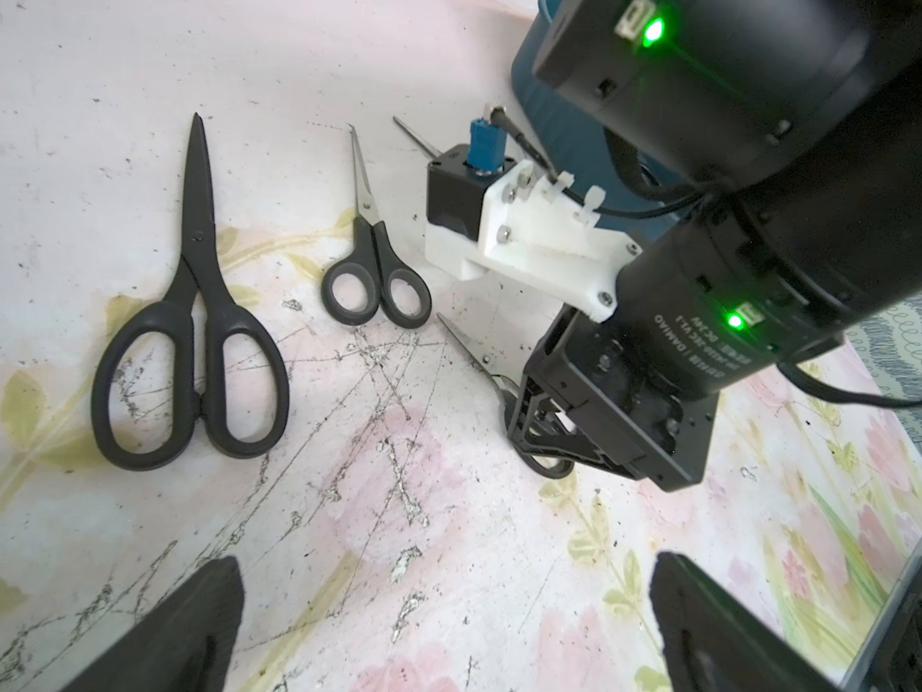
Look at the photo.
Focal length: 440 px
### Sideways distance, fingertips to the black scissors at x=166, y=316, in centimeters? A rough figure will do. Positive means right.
-12

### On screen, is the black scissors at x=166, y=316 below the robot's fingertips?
no

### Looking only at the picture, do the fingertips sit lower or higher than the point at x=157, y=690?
higher

